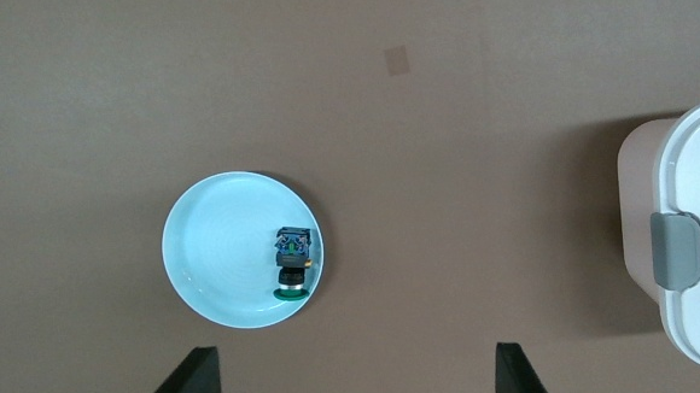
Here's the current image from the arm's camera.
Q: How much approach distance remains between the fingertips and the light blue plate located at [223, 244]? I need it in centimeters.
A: around 38.0 cm
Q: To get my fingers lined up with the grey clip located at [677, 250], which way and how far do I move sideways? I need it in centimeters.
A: 24.3 cm right
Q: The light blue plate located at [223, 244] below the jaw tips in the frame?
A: no
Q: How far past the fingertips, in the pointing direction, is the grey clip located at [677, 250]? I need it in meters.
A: around 0.211 m
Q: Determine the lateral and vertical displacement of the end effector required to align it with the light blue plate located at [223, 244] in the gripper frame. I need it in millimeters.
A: 185 mm left / 51 mm down
